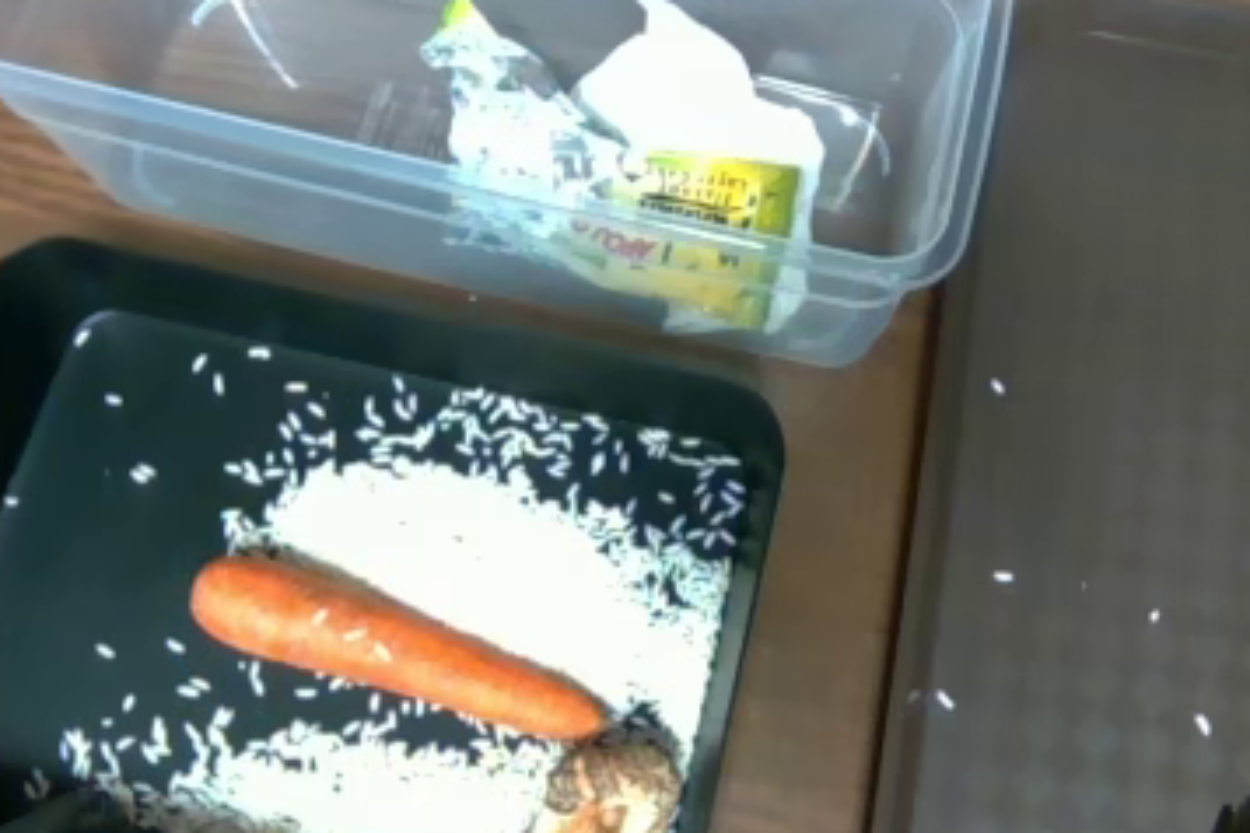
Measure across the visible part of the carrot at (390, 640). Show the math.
True size ≈ 13.1 cm
Endpoints: (193, 585), (594, 698)
Size in pixels = √((594 − 193)² + (698 − 585)²) = 417 px
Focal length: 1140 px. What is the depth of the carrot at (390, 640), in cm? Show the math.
Distance from the camera = focal length × true size ÷ size in pixels = 1140 × 13.1 ÷ 417 = 35.8 cm
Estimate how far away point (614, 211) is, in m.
0.32
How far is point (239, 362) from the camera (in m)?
0.41
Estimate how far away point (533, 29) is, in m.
0.44
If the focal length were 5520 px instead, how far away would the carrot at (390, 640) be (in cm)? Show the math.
Distance from the camera = focal length × true size ÷ size in pixels = 5520 × 13.1 ÷ 417 = 173.4 cm
